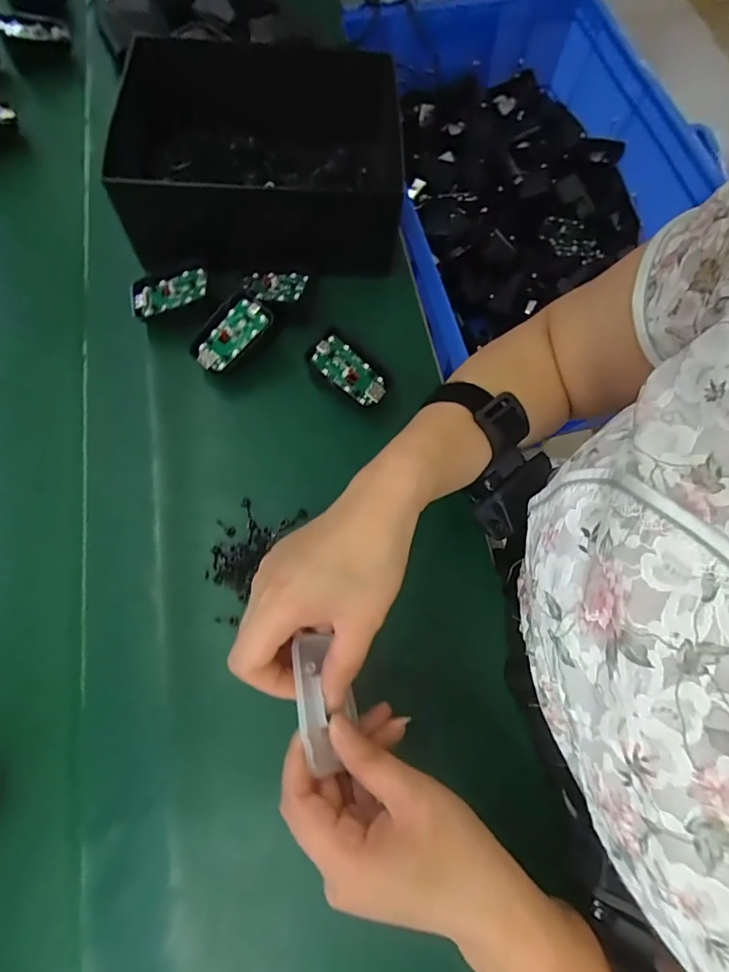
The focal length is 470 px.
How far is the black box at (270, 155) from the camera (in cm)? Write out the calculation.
Edges: (103, 155), (401, 155)
Real span ≈ 27.5 cm
Span in pixels = 401 − 103 = 298 px
Depth = focal length × real span / span in pixels = 470 × 27.5 / 298 = 43.4 cm
